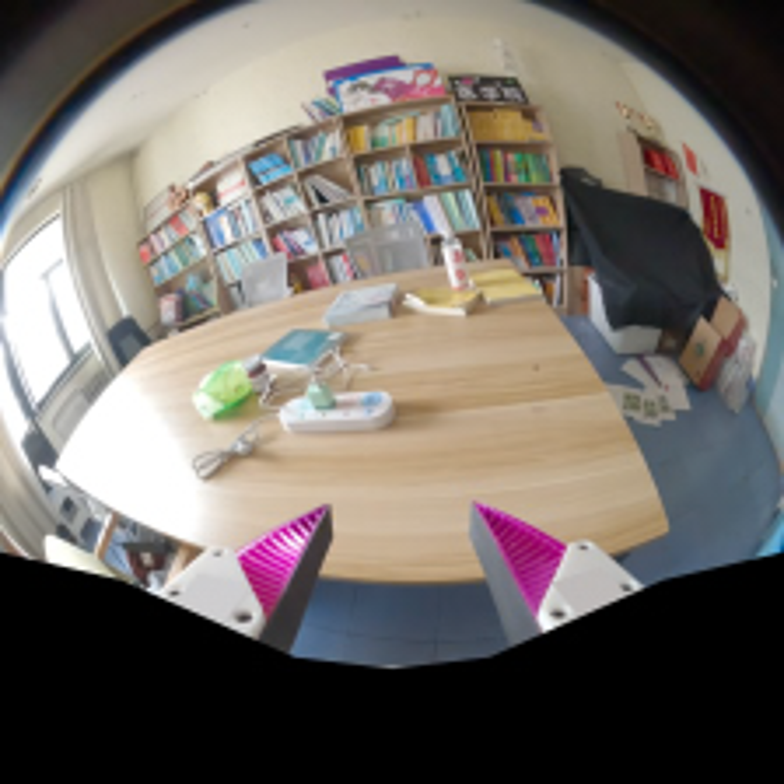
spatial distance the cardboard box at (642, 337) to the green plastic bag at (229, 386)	226.7 cm.
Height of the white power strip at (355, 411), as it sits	3.2 cm.
